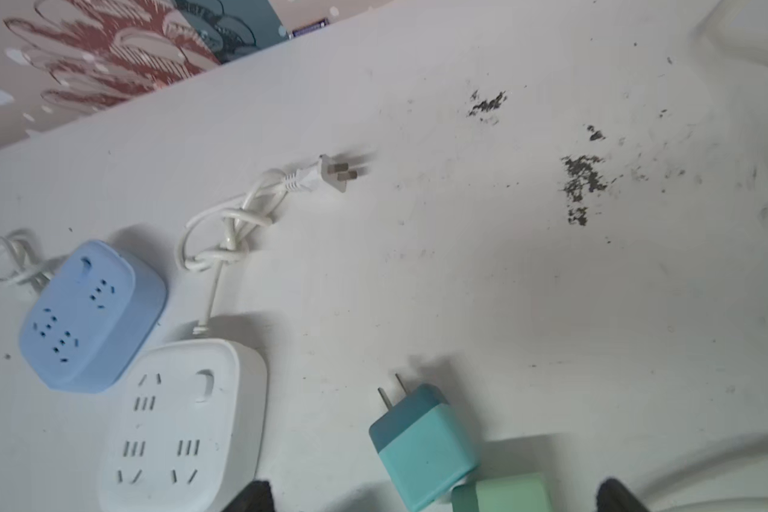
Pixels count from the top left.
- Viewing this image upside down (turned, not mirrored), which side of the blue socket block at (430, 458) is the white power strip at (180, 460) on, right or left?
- Right.
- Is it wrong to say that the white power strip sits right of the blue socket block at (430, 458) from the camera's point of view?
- Yes.
